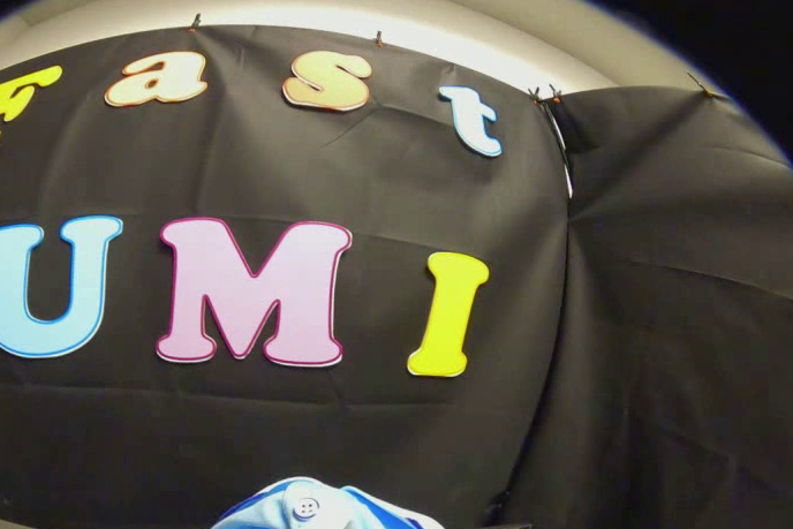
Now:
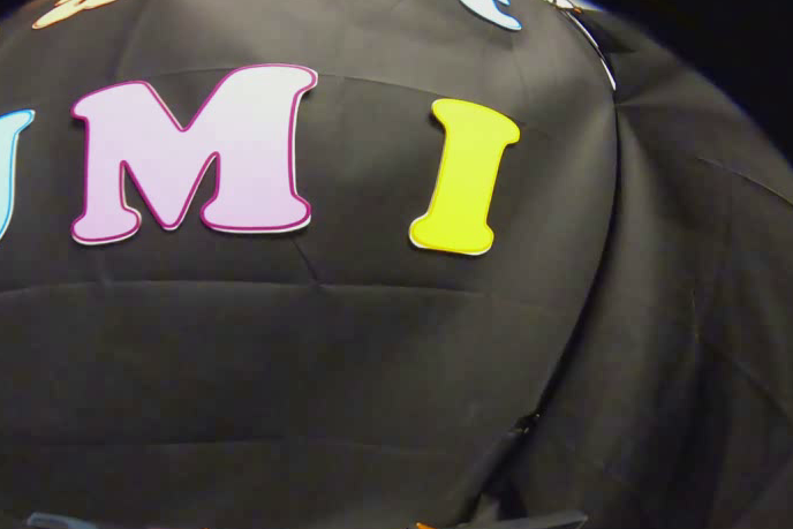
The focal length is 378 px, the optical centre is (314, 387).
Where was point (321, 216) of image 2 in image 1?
[348, 353]
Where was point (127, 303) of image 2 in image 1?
[197, 411]
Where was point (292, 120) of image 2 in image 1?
[332, 277]
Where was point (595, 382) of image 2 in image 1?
[550, 460]
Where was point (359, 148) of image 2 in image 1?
[375, 301]
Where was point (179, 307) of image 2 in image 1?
[239, 417]
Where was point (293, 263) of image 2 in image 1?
[326, 388]
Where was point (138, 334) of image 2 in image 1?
[203, 436]
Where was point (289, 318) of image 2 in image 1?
[321, 428]
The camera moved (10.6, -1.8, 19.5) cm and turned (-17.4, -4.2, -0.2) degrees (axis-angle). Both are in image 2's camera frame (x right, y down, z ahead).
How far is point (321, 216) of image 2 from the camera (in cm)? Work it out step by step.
In image 1: (348, 353)
Lens distortion: too large to triangulate
Depth by eye ~ 46.3 cm
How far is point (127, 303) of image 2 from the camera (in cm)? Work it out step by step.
In image 1: (197, 411)
Lens distortion: too large to triangulate
Depth by eye ~ 50.1 cm
